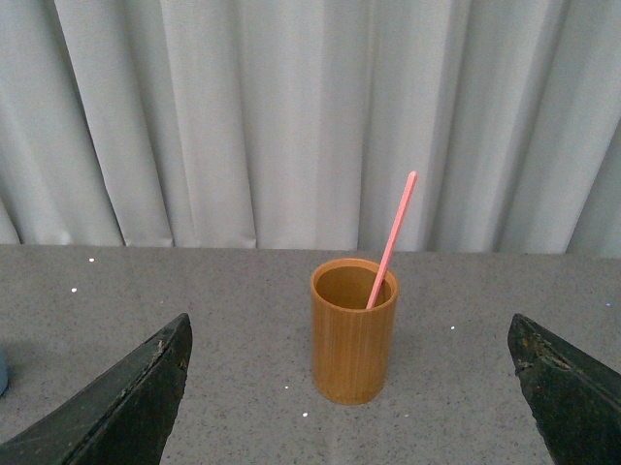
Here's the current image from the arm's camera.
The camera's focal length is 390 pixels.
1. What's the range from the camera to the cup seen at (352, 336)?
34.6 cm.
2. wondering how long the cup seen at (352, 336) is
14.9 cm.
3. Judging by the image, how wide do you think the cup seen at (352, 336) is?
7.4 cm.
